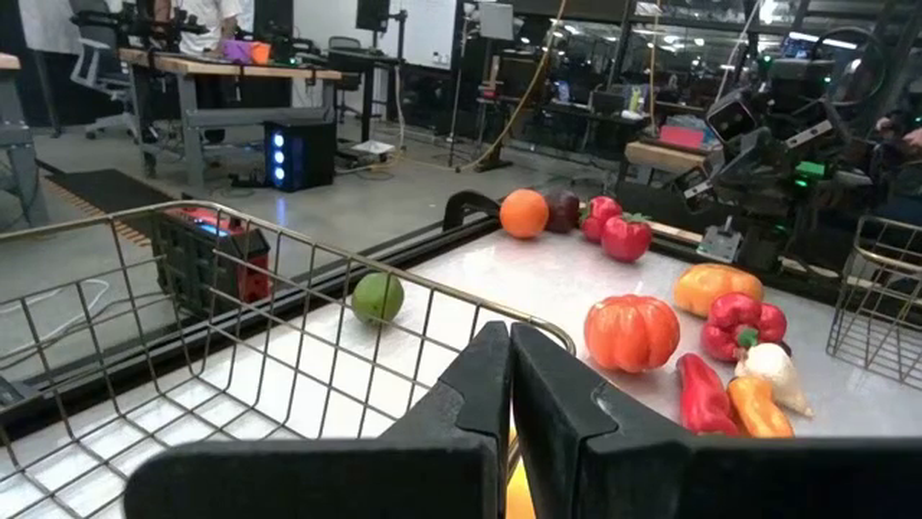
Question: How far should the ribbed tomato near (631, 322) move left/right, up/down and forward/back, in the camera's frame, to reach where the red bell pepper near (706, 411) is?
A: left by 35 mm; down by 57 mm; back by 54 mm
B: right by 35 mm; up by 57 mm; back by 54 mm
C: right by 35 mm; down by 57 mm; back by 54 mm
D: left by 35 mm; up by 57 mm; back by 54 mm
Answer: C: right by 35 mm; down by 57 mm; back by 54 mm

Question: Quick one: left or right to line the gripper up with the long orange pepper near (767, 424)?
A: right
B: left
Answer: A: right

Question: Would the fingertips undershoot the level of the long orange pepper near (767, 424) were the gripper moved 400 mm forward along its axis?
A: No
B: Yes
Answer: A: No

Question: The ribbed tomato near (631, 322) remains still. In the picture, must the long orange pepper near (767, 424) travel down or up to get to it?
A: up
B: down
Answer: A: up

